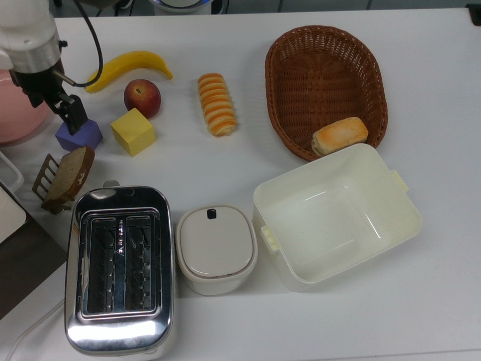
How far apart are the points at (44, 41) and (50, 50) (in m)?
0.02
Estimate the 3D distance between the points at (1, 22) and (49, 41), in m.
0.07
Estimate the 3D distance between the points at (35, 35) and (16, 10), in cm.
5.2
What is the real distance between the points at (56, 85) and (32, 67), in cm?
6.5
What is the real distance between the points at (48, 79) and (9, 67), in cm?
6.1
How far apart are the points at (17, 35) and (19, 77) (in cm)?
10.0
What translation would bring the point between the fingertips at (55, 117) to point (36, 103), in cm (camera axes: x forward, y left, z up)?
0.2, 3.6, 2.6
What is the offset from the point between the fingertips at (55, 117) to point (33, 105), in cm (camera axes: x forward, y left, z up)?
0.0, 4.0, 2.1
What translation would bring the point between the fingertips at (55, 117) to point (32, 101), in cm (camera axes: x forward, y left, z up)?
-0.9, 3.9, 2.7
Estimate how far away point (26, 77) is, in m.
0.66
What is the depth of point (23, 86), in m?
0.68
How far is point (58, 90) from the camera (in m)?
0.71
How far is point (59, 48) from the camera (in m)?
0.65
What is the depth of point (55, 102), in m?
0.73
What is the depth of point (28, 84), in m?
0.67
